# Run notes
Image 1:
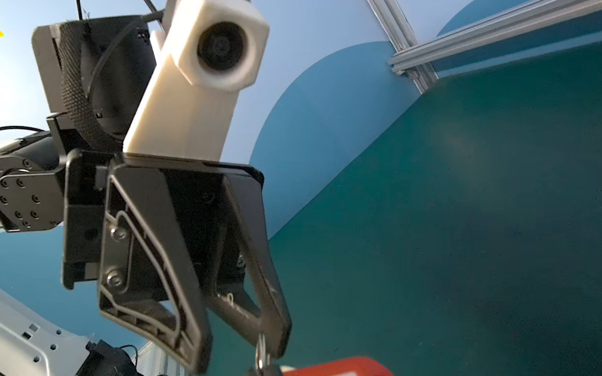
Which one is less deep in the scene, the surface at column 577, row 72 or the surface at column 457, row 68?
The surface at column 577, row 72.

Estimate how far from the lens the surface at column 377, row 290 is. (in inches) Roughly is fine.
Approx. 15 inches.

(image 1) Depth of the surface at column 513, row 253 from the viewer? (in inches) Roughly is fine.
Approx. 13 inches.

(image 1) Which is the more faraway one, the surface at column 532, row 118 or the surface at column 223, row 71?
The surface at column 532, row 118.

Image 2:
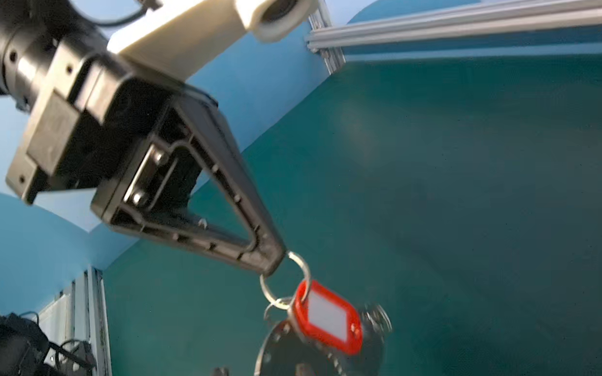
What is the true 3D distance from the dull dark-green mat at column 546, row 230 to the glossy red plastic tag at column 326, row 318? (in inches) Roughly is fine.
Approx. 11 inches.

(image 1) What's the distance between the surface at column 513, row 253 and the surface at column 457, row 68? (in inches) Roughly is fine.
Approx. 20 inches.

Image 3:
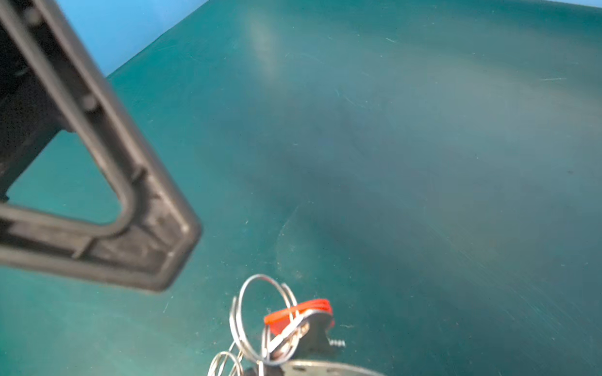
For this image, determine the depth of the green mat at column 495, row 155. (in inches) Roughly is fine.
Approx. 13 inches.

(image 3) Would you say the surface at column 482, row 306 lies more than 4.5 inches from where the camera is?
Yes.

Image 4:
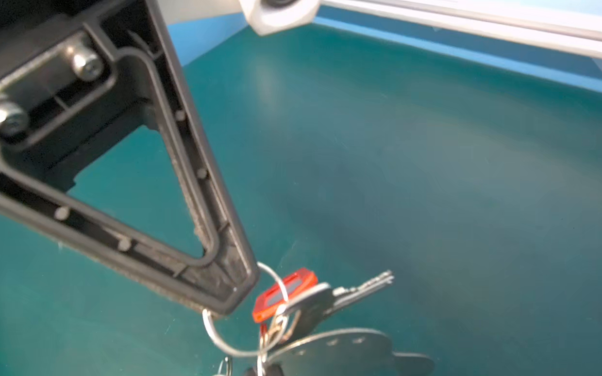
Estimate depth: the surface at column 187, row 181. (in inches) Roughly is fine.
Approx. 3 inches.

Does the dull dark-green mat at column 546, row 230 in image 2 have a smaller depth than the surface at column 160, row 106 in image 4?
No.

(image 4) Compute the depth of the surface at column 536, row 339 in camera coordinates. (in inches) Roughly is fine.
Approx. 11 inches.

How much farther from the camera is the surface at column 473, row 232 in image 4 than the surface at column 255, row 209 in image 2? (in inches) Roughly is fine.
8 inches.

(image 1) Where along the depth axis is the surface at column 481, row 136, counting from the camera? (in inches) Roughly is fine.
Approx. 20 inches.

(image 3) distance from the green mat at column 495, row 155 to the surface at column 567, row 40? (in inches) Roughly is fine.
Approx. 7 inches.

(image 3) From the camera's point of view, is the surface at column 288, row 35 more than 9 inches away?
Yes.

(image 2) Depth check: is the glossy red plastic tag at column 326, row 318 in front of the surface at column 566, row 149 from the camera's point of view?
Yes.

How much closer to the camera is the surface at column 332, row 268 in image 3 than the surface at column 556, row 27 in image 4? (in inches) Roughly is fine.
5 inches.

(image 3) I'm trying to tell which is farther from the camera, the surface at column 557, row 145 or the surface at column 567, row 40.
The surface at column 567, row 40.

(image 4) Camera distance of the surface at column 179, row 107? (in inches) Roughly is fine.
Approx. 3 inches.

